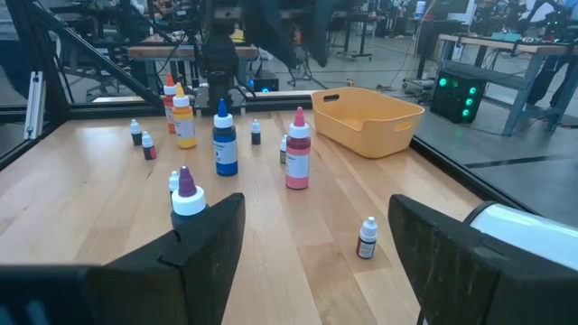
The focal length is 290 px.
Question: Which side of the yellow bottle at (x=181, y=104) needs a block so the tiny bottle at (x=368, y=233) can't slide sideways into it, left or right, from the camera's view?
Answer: right

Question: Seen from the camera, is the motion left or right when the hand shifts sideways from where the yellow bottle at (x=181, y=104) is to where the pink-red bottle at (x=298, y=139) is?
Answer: right

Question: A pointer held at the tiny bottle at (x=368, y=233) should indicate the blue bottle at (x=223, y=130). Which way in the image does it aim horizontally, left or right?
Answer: left

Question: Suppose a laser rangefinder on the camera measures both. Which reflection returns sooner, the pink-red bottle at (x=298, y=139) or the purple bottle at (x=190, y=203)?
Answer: the purple bottle

